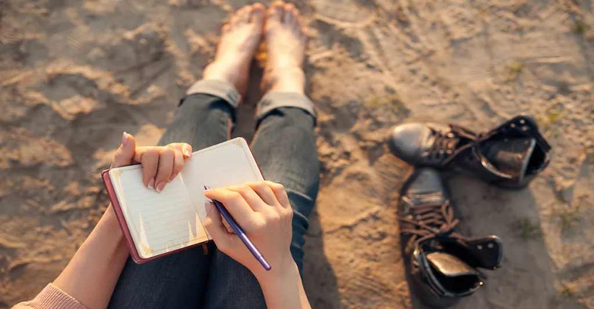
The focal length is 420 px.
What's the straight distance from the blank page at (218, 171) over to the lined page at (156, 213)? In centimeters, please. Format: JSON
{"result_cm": 10.0}
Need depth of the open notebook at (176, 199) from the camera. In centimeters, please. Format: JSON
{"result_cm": 56.9}
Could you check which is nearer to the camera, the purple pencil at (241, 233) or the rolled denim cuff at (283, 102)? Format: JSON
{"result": "purple pencil"}
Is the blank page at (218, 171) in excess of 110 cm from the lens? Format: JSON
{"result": false}
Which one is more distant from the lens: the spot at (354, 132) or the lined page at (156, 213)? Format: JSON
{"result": "spot at (354, 132)"}
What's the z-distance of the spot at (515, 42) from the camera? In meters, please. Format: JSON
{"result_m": 1.021}
